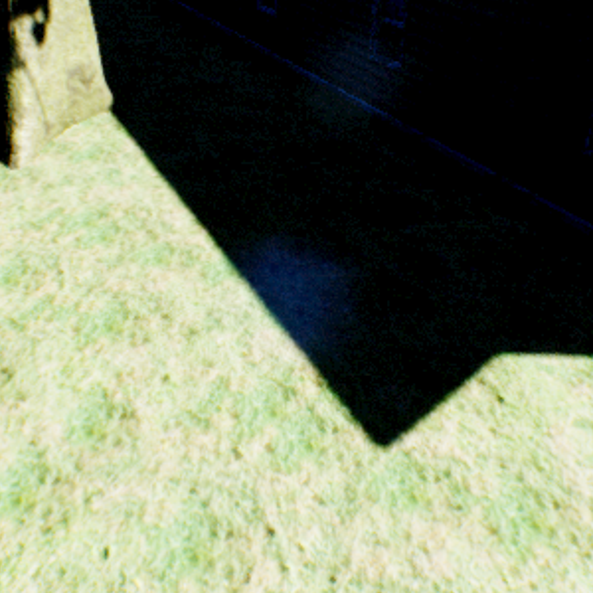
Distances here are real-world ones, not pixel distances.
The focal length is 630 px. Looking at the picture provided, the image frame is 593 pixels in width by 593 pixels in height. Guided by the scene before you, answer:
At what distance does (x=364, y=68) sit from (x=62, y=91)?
551 cm

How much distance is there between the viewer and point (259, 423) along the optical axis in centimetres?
565

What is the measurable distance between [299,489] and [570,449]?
7.46 feet

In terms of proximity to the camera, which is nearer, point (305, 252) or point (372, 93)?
point (305, 252)

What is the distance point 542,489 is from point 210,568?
2539 millimetres

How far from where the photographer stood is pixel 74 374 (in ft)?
19.9

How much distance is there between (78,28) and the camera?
10.2 metres

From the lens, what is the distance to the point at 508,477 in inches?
207

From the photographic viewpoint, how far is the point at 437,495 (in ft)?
16.8

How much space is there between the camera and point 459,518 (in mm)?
4977

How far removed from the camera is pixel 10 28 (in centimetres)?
935

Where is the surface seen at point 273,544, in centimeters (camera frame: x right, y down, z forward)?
(-14, 164, 481)

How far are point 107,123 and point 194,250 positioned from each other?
467cm

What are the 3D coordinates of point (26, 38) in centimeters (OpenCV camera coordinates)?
(-420, -404, 942)

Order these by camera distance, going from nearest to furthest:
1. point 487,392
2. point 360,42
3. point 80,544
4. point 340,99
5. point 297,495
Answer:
1. point 80,544
2. point 297,495
3. point 487,392
4. point 360,42
5. point 340,99

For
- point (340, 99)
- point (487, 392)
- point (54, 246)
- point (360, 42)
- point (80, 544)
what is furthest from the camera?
point (340, 99)

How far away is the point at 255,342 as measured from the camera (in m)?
6.47

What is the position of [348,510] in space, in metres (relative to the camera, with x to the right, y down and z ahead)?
(0.40, 1.50, 5.02)

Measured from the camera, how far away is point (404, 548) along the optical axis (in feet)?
15.7

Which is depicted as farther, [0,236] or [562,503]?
[0,236]

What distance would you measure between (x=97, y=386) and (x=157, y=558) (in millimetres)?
1778

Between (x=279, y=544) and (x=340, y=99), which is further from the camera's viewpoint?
(x=340, y=99)

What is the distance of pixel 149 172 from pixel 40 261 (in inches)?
101
